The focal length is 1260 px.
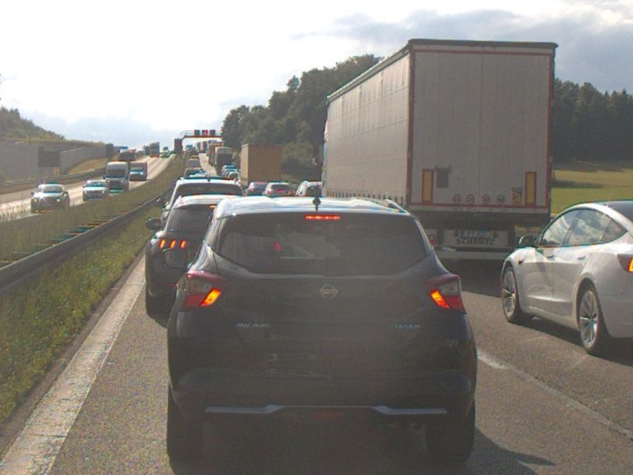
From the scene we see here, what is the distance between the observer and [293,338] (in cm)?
642

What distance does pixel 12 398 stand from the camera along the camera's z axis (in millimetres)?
8617

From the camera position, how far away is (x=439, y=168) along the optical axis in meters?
22.0

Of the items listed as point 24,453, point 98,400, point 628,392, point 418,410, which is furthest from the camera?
point 628,392

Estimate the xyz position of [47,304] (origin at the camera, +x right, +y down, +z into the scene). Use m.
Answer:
(-2.71, 0.65, 12.58)

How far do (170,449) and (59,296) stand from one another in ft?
21.0

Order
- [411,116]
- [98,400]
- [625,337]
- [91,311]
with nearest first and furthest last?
[98,400], [625,337], [91,311], [411,116]

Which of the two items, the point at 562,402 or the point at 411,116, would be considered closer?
the point at 562,402

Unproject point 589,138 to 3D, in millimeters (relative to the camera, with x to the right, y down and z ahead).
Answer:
(4740, -1650, 22390)

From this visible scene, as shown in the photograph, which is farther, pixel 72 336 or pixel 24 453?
pixel 72 336

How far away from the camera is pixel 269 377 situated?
22.1 ft

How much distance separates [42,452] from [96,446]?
33 cm

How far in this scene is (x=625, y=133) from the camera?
2222 cm

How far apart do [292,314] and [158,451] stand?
1.22 metres

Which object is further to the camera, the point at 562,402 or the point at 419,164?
the point at 419,164

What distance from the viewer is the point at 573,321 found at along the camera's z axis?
44.0 ft

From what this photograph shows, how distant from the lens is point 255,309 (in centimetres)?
679

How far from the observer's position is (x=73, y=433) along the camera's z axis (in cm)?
787

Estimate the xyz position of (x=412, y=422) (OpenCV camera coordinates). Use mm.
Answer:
(510, 941, 6847)

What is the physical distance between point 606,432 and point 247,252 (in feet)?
9.62

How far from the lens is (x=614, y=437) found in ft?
27.1

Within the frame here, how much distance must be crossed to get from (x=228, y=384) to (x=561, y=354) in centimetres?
620

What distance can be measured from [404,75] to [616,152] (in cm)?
388
